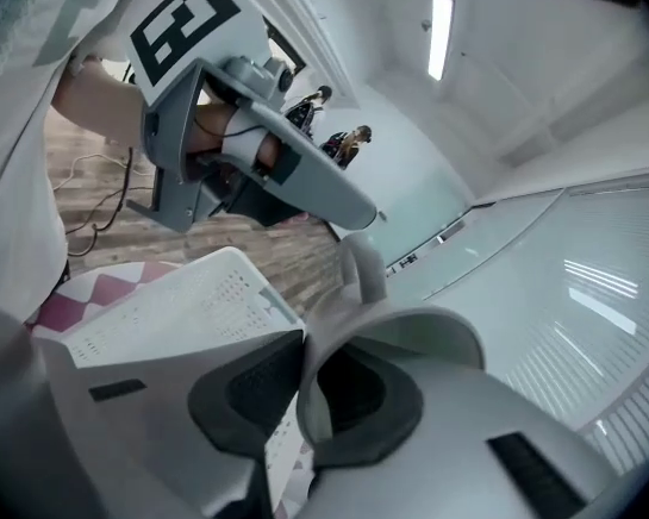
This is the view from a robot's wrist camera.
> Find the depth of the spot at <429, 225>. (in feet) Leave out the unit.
9.7
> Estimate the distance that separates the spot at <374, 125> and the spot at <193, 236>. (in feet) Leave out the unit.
11.7
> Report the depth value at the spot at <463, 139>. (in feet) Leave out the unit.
7.8
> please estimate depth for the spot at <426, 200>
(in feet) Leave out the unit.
9.4
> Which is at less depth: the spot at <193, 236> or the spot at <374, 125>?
spot at <193, 236>
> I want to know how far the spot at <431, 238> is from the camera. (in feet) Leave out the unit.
9.8
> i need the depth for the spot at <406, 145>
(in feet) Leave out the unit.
9.1
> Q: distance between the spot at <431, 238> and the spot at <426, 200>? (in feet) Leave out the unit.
2.2
